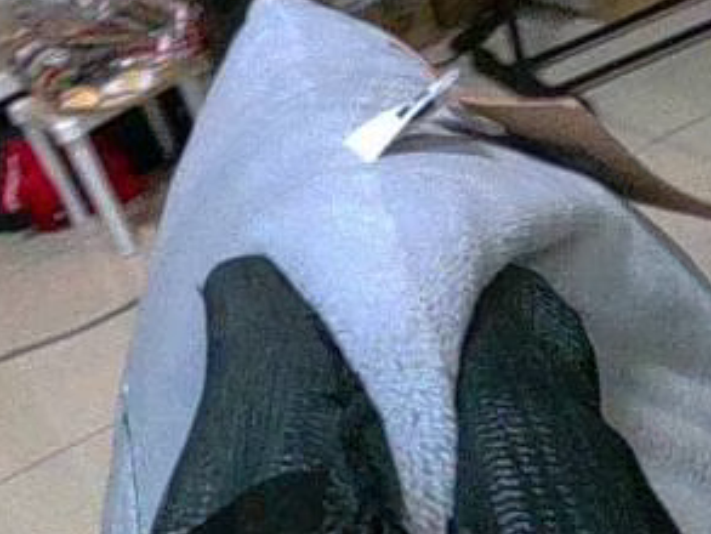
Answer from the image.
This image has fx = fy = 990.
Q1. How far off is the spot at [326, 302] from whoever took this picture?
A1. 7.8 cm

Q2. Please verify whether the lens is less than 20 cm from the small white tag located at [401, 117].
A2. Yes

Q3. Which is nearer to us in this shot, the spot at [683, 457] or the grey pillow located at [450, 241]?
A3. The grey pillow located at [450, 241]

Q4. How far off is the spot at [343, 243] from whoever took this picture?
A4. 8.3 cm

Q5. Range to the spot at [607, 445]?
A5. 6.8 cm

Q6. depth of the spot at [401, 442]
A6. 6.7 cm

